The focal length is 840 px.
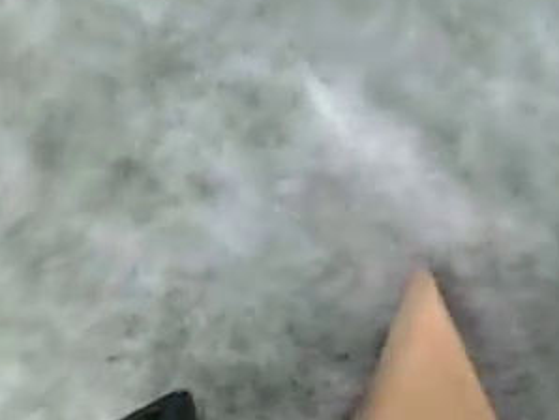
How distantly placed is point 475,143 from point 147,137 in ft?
0.136

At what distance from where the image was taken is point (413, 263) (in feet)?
0.372

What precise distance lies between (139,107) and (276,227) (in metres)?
0.023

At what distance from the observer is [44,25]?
0.101 m

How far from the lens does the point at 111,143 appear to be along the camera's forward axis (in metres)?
0.105

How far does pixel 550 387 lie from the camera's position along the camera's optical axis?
0.120 meters

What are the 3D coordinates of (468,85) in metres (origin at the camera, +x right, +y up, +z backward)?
(0.023, 0.015, -0.107)

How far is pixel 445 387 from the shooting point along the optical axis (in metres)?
0.111

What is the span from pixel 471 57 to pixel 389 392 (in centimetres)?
4.4

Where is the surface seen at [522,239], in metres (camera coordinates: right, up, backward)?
(0.032, -0.004, -0.113)

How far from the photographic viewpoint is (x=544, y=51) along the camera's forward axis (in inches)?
4.19

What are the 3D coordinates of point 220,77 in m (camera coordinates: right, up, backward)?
(-0.007, 0.016, -0.104)

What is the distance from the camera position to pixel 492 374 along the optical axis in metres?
0.119

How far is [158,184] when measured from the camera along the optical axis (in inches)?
4.22

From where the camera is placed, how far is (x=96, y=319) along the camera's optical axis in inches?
4.41
